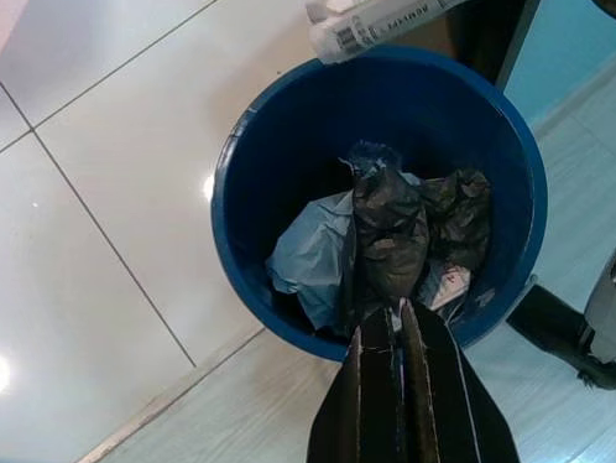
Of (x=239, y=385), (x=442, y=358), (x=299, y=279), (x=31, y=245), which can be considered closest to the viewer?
(x=442, y=358)

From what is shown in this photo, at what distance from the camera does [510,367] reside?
62.6cm

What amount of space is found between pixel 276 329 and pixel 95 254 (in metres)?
0.47

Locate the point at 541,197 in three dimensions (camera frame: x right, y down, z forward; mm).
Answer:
(191, -28, 406)

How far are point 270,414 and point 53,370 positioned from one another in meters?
0.31

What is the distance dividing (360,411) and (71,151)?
87.5 cm

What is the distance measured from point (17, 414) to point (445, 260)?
603mm

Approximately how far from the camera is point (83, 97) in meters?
0.88

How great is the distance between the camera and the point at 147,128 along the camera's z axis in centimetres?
84.0

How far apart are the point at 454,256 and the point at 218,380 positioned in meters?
0.36

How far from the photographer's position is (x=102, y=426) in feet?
2.19

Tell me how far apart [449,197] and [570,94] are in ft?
1.10

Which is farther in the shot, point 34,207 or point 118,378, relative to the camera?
point 34,207

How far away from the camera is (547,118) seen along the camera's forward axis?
28.85 inches

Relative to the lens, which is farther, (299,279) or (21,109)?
(21,109)

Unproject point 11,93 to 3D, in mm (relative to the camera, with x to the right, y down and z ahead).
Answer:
(-505, -235, 896)

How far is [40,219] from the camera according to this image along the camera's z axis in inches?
31.58

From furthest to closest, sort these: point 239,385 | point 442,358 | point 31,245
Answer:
point 31,245
point 239,385
point 442,358

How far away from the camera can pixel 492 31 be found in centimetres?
40.5

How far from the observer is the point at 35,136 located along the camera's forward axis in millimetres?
861

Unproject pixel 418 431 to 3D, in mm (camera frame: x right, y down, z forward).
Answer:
(16, 28, 69)

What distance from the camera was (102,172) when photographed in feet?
2.69
